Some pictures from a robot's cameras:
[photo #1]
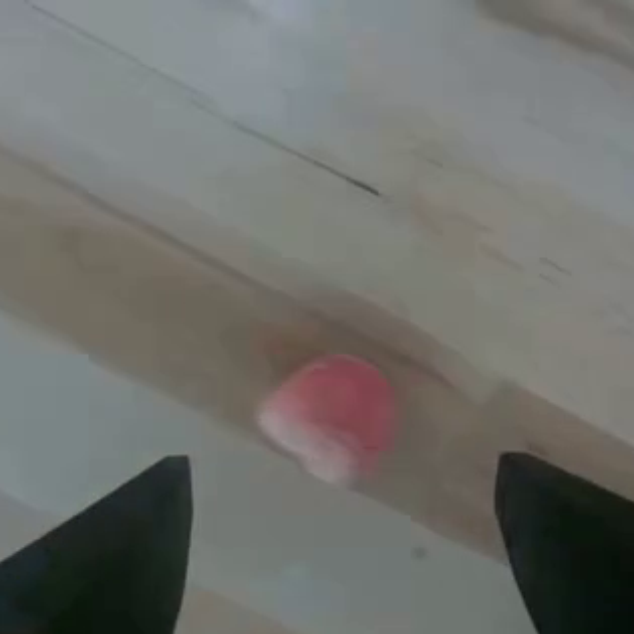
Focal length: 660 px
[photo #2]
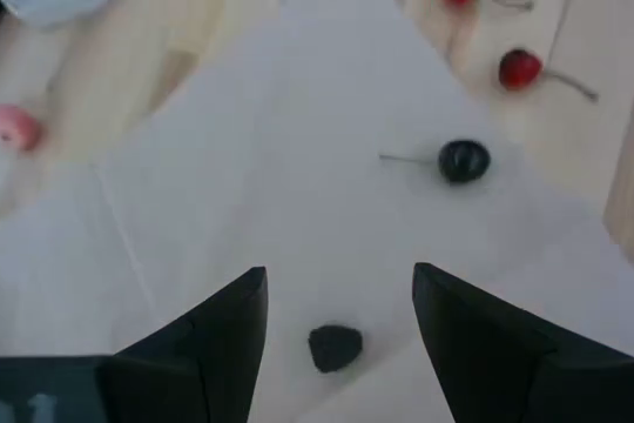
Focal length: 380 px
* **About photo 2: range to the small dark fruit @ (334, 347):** 19.4 centimeters
